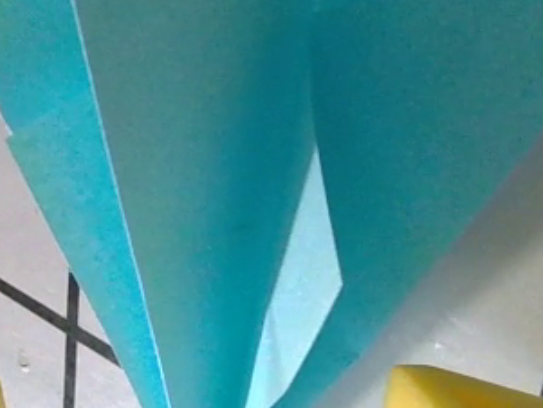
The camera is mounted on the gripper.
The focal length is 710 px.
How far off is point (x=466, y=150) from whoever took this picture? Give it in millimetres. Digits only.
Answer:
104
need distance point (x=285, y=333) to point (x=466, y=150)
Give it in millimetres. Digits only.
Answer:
41
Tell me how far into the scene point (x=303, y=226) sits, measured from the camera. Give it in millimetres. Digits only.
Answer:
116
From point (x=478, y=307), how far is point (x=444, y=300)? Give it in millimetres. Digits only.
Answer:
5
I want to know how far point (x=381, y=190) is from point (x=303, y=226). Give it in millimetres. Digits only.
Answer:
14
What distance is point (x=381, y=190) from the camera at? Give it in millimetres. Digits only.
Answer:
111
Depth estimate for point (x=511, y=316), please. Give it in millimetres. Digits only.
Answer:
109
